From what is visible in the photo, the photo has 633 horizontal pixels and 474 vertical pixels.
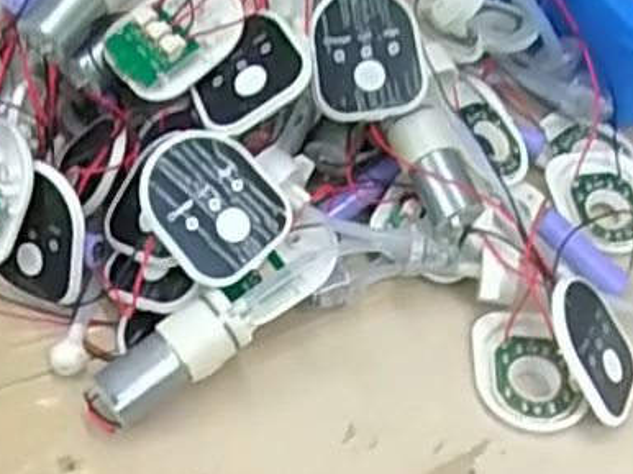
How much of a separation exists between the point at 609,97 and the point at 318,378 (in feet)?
0.731

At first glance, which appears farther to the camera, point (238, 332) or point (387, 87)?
point (387, 87)

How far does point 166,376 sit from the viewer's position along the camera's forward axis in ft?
1.223

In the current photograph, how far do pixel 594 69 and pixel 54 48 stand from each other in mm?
271

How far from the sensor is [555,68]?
526 mm

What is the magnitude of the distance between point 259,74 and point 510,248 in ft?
0.445

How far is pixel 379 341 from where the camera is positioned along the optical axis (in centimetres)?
41.6

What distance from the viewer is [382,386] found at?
1.312 feet

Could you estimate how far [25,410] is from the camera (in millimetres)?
388

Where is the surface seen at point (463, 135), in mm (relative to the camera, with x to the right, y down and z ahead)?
(68, -47, 445)

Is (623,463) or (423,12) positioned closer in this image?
(623,463)

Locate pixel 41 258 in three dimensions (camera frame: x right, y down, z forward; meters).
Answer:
(-0.114, 0.009, 0.412)

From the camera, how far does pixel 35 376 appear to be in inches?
15.57

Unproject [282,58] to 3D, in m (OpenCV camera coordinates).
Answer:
(-0.014, -0.073, 0.399)

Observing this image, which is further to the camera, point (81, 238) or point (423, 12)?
point (423, 12)

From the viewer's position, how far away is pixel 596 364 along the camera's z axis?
387mm

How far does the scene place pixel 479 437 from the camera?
38.8 centimetres

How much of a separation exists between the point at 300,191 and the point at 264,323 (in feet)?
0.193

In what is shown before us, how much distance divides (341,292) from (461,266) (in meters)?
0.055

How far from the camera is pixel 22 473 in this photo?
0.368 m

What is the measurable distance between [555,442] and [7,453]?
0.211 m
